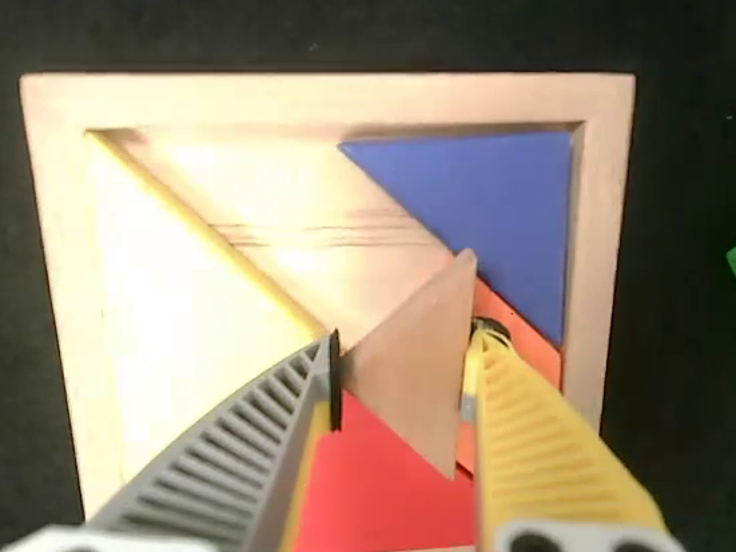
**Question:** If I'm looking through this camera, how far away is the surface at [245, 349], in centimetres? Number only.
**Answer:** 12.9

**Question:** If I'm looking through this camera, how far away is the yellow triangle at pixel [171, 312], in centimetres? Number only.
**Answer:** 12.7

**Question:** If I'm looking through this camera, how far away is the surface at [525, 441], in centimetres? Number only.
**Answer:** 9.5

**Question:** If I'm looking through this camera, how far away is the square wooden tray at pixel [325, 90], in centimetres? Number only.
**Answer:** 11.7

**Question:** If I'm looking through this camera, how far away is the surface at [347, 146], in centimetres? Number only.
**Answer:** 12.0

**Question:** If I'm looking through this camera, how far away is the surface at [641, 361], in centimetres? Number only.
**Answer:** 14.2

